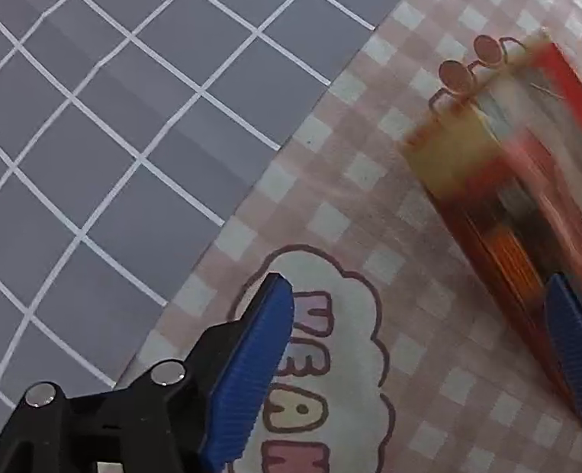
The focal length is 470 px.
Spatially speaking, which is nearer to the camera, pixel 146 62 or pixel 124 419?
pixel 124 419

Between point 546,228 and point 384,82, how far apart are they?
8.5cm

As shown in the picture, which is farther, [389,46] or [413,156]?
[389,46]

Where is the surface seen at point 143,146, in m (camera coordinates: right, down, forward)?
(-0.053, -0.029, 0.159)

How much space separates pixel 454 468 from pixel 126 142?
0.547 ft

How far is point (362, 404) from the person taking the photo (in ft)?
0.515

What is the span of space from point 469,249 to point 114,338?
0.126m

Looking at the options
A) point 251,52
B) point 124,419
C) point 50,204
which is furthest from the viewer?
point 251,52

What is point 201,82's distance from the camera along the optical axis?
166 millimetres

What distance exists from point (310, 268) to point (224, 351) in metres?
0.073

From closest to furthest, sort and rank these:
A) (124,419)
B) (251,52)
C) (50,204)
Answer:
(124,419), (50,204), (251,52)

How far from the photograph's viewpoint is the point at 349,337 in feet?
0.526

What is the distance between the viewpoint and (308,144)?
169mm

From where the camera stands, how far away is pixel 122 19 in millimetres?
165

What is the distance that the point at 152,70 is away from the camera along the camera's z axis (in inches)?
6.47

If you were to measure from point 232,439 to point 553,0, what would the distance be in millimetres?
252

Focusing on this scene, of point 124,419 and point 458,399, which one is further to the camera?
point 458,399

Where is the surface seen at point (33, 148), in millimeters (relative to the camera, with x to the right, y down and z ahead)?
(-96, -27, 152)

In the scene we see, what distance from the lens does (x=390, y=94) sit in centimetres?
17.7

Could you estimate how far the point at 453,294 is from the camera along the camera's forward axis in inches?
6.59

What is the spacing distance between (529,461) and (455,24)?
19.5 centimetres

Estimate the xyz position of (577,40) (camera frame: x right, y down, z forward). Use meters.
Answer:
(0.147, -0.102, 0.198)

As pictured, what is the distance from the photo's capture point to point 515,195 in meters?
0.142
